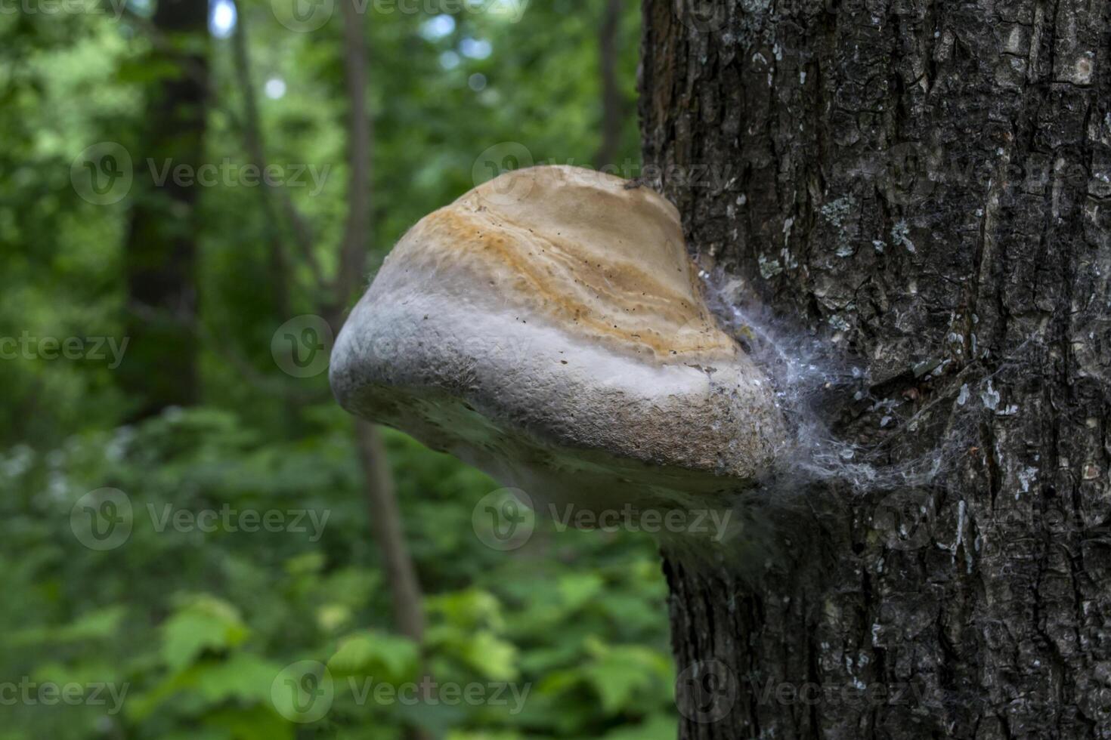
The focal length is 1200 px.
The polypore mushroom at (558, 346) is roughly 14.5 cm across.
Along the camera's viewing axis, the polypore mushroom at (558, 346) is 39.0 cm out.
